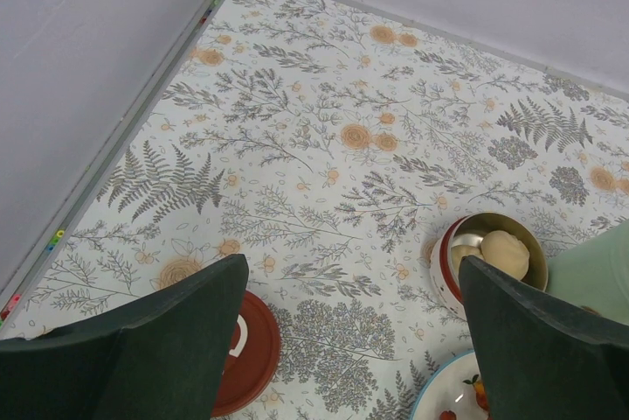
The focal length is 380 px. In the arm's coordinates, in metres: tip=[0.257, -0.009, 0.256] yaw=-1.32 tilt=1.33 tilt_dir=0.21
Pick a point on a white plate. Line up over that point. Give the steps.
White plate: pixel (445, 394)
Where the gripper would land: (316, 343)
Error right in the image ~ 0.127 m
Error up in the image ~ -0.046 m
Image right, in the arm's axes = (cos(yaw), sin(yaw)) = (cos(-1.32), sin(-1.32)) = (0.248, -0.969)
Image up, in the arm's axes = (-sin(yaw), cos(yaw)) = (0.969, 0.248)
Move = error right * image right + error up * image up = 0.127 * (0.248, -0.969) + (-0.046) * (0.969, 0.248) = (-0.013, -0.134) m
New position = tip + move = (0.257, -0.009) + (-0.013, -0.134) = (0.244, -0.143) m
Distance to move = sqrt((-0.013)**2 + (-0.134)**2) = 0.135 m
Lined up before moving (within 0.02 m)? 0.135 >= 0.02, so no
